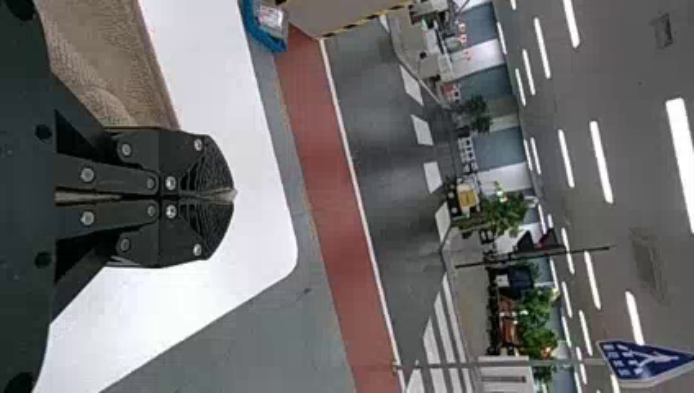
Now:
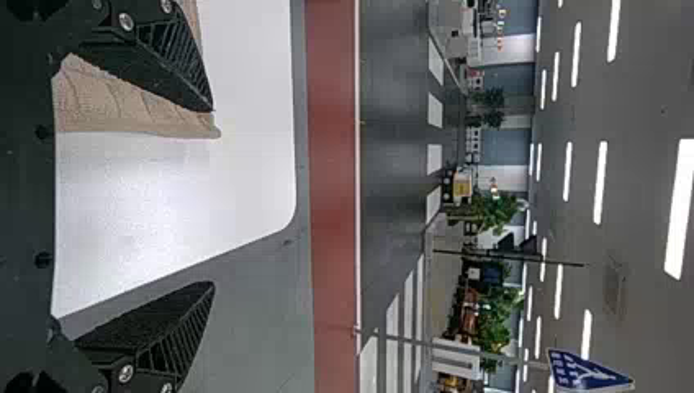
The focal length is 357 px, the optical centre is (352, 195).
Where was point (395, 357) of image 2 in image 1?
[443, 386]
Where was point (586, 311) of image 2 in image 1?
[627, 294]
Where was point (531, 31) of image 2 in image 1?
[494, 37]
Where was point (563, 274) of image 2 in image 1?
[592, 260]
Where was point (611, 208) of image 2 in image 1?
[618, 184]
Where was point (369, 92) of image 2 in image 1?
[353, 127]
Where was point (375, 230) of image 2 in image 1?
[391, 259]
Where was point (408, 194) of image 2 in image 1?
[415, 216]
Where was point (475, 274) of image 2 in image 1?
[503, 281]
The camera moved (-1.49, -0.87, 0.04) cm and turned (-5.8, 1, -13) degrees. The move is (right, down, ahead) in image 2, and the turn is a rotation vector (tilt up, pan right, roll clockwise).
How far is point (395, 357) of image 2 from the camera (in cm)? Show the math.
In image 1: (443, 386)
Lens distortion: small
With the camera's turn undone = (443, 386) rotated by (5.8, -1, 13) degrees = (393, 355)
Disparity in x = 393 - 395 = -2 px, too small to triangulate
Estimated depth ≈ 468.6 cm
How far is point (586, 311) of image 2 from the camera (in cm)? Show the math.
In image 1: (627, 294)
Lens distortion: small
With the camera's turn undone = (627, 294) rotated by (5.8, -1, 13) degrees = (585, 311)
Disparity in x = 585 - 586 = -1 px, too small to triangulate
Estimated depth ≈ 581.1 cm
